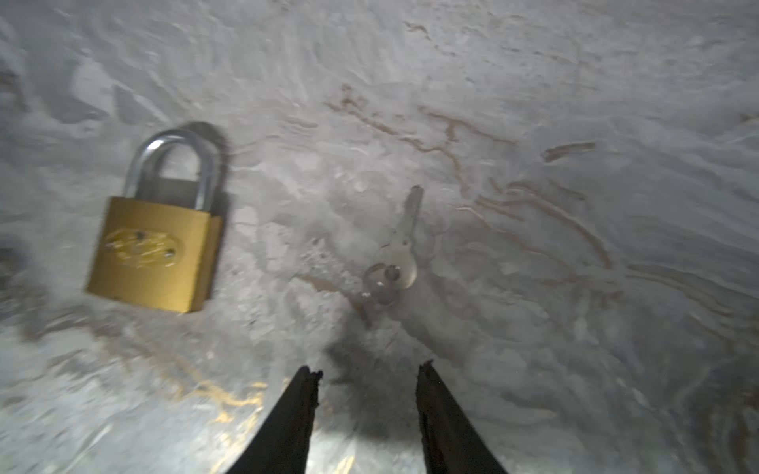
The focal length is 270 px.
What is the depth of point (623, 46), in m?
0.123
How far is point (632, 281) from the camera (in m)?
0.110
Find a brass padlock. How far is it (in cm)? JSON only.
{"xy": [156, 249], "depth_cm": 10.7}
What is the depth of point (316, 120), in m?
0.128
